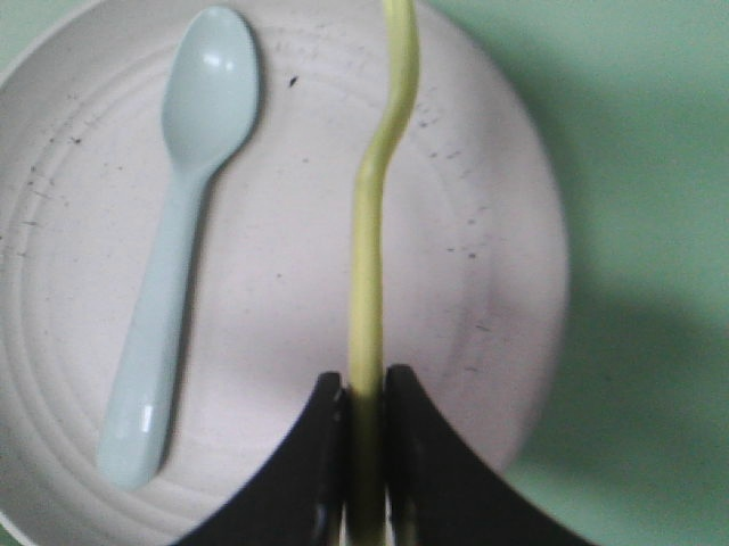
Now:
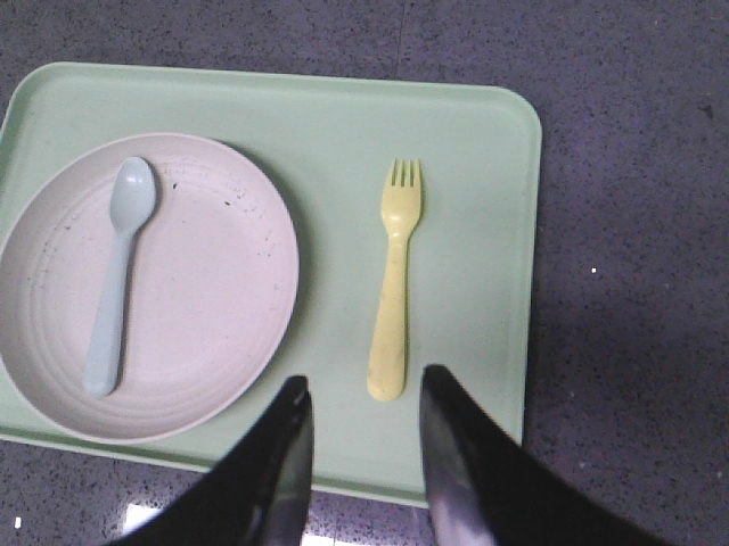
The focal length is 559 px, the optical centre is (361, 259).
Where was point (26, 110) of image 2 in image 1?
out of view
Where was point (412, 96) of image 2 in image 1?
out of view
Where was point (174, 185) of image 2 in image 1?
[293, 81]
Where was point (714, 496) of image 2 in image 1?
out of view
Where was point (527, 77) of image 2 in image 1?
out of view
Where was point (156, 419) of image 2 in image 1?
out of view
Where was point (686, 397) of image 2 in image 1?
out of view
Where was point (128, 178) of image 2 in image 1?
[205, 54]
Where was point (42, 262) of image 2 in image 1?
[27, 203]
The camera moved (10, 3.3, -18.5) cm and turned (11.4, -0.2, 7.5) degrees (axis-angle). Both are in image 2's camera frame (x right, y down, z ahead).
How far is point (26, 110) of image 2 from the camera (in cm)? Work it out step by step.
Match in image 1: out of view, so can't triangulate
Estimated depth: about 41.9 cm
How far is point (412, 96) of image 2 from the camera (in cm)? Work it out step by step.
Match in image 1: out of view, so can't triangulate
Estimated depth: about 38.8 cm
